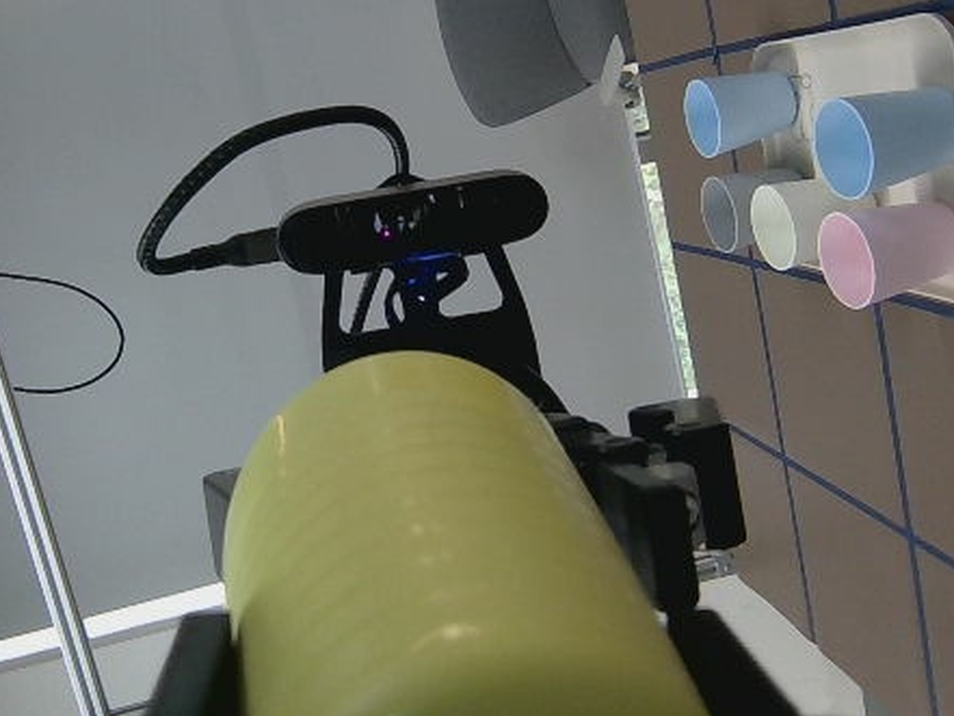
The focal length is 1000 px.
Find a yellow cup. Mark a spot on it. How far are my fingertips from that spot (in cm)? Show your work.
Where the fingertips would meet: at (452, 663), depth ≈ 16.0 cm
Yellow cup: at (455, 650), depth ≈ 11.3 cm
Ahead = object depth - fingertip depth = 11.3 - 16.0 = -4.7 cm
Right of the fingertips ≈ -0.3 cm
Down from the fingertips ≈ -1.9 cm
Total distance = √(ahead² + right² + down²) = √((-4.7)² + (-0.3)² + (-1.9)²) = 5.1 cm
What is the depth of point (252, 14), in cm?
245.1
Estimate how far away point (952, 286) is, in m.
0.786
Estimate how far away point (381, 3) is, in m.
2.458
